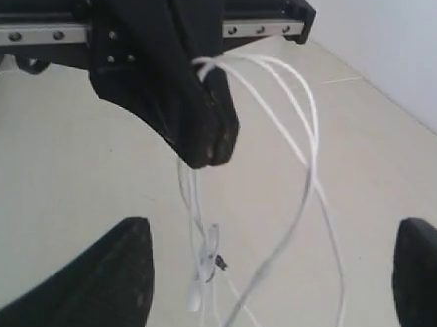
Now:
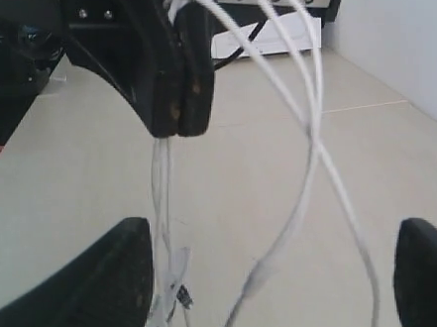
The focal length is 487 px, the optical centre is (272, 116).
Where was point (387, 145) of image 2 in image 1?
[345, 121]
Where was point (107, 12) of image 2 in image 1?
[130, 56]
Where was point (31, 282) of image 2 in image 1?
[12, 261]
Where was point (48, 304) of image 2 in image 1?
on the gripper
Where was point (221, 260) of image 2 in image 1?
[194, 234]
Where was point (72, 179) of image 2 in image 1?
[42, 160]
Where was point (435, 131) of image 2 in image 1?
[388, 108]
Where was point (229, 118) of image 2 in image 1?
hidden
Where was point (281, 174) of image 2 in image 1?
[247, 152]
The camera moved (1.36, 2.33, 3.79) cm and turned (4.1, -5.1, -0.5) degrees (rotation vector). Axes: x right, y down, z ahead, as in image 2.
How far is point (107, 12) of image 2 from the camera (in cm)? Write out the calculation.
Same point in image 1: (130, 56)
Lens distortion: small
Corrected for the turn = (130, 56) rotated by (-4.1, 5.1, 0.5) degrees = (177, 91)
Disparity in y = 91 - 12 = 79 px
Pixels from centre = 91 - 116 = -25 px
Depth = (focal length · move down - pixels from centre · move ahead) / disparity = (487 · 2.33 - (-25) · 3.79) / 79 = (1134.71 - (-94.75)) / 79 = 1229.46 / 79 = 15.6 cm
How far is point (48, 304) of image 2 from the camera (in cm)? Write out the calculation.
Same point in image 1: it moves with the camera, so can't triangulate
Estimated depth ≈ 7.8 cm
